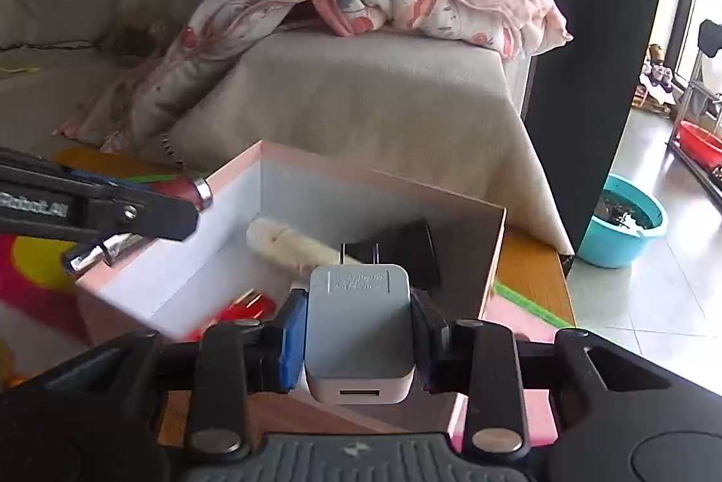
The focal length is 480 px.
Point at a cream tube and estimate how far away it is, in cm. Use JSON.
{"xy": [286, 244], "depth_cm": 31.6}
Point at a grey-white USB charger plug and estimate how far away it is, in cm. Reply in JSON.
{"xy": [357, 319], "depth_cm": 12.9}
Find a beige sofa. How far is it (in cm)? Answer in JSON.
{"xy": [350, 96], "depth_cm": 40.8}
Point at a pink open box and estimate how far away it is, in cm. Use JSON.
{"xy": [279, 156], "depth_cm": 36.5}
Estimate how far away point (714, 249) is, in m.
1.404
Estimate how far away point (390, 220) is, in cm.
34.3
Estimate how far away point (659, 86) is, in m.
2.688
